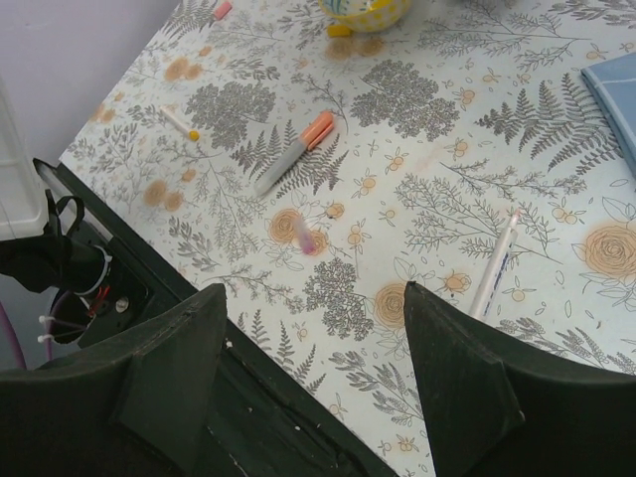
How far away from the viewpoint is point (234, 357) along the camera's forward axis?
0.392 meters

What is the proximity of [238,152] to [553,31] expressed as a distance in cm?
35.7

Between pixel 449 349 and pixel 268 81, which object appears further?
pixel 268 81

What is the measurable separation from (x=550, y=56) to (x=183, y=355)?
42.2 centimetres

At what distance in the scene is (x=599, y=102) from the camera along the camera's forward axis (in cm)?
32.9

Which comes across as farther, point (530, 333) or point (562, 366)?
point (530, 333)

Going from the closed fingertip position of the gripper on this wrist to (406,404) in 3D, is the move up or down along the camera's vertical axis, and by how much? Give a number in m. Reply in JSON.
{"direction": "down", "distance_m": 0.111}

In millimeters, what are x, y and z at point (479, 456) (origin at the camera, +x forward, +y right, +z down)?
(80, 33, 44)

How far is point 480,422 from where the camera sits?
8.0 centimetres

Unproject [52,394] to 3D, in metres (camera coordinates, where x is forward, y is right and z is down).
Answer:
(0.053, -0.037, 0.021)

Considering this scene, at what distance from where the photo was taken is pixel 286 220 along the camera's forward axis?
420mm

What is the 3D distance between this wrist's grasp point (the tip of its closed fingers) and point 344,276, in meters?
0.224

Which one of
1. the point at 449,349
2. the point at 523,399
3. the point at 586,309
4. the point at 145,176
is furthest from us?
the point at 145,176

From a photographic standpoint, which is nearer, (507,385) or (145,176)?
(507,385)

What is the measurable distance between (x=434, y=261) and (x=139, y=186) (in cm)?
41.1

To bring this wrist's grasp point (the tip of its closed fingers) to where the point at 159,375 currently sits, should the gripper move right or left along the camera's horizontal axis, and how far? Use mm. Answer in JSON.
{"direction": "left", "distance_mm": 35}

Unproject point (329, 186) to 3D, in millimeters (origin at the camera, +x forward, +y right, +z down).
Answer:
(414, 12, -60)

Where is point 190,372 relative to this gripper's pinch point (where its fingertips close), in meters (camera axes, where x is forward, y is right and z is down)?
(-0.041, -0.034, 0.017)

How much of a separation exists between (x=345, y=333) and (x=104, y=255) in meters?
0.330

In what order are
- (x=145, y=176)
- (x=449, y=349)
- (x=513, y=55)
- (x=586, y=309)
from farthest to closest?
(x=145, y=176) > (x=513, y=55) > (x=586, y=309) > (x=449, y=349)

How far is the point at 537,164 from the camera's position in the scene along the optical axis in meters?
0.337

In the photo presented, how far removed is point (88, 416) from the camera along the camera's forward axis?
2.42 inches

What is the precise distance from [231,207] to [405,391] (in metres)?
0.277

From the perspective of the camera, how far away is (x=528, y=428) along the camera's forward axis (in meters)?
0.062

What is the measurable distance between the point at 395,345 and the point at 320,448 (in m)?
0.108

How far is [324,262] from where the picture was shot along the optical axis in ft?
1.261

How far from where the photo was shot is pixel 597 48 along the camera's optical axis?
0.352 m
